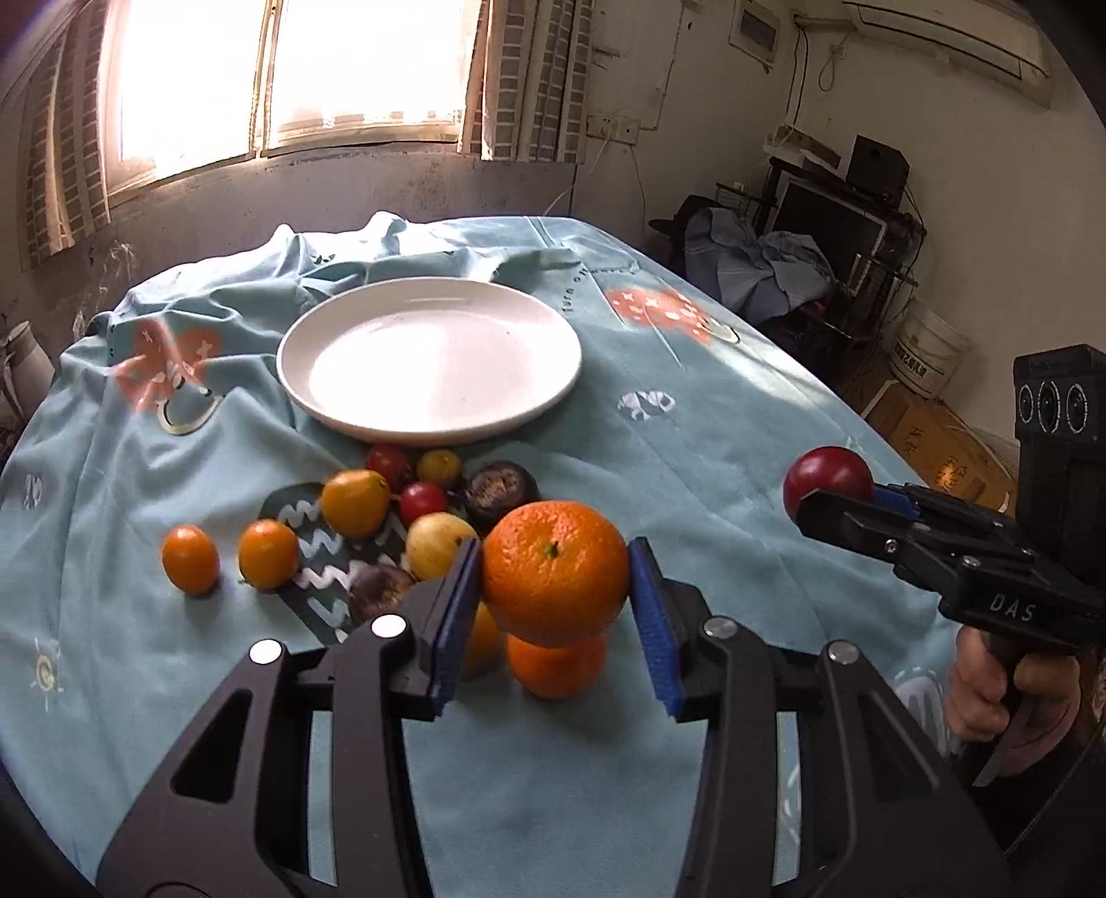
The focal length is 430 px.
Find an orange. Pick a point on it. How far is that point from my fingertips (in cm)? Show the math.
Where the fingertips would meet: pixel (552, 549), depth ≈ 13.1 cm
Orange: pixel (554, 559), depth ≈ 10.9 cm
Ahead = object depth − fingertip depth = 10.9 − 13.1 = -2.2 cm
Right of the fingertips ≈ 0.1 cm
Down from the fingertips ≈ -0.3 cm
Straight-line distance = √(ahead² + right² + down²) = √((-2.2)² + 0.1² + (-0.3)²) = 2.2 cm
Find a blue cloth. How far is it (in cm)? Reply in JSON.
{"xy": [677, 425], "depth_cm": 33.6}
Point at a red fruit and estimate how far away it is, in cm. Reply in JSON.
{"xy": [835, 469], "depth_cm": 13.5}
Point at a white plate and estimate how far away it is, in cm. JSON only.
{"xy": [413, 360], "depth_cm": 35.0}
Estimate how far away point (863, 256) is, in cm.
90.9
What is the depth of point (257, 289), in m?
0.35
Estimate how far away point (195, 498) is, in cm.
20.7
